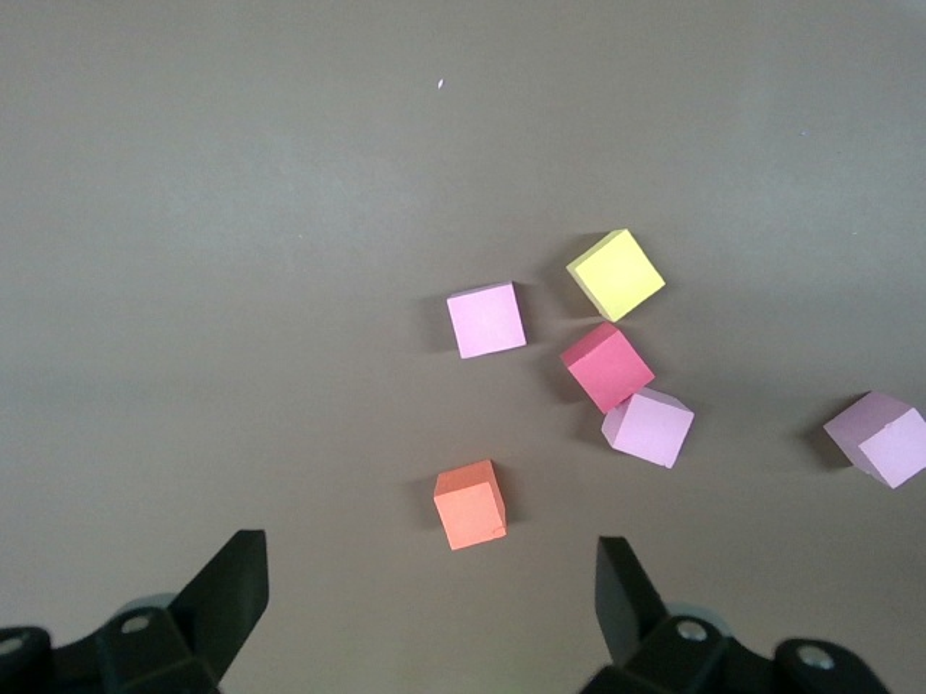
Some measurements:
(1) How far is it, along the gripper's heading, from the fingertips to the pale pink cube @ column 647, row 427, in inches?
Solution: about 14.8in
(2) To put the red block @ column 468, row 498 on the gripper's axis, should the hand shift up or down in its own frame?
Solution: down
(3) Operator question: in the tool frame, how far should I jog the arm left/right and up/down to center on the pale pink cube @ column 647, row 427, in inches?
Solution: right 7.2in and down 1.7in
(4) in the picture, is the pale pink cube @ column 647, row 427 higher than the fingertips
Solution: yes
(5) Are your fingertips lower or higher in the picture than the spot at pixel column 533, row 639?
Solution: higher
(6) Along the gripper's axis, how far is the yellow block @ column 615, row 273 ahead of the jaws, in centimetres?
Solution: about 36.5cm
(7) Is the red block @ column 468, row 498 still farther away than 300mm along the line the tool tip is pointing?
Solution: yes
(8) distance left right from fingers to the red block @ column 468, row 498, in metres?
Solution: right 0.010m
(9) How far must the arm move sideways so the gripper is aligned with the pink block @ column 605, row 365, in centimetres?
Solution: right 14.1cm
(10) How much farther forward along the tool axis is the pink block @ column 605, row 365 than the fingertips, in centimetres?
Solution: about 37.5cm
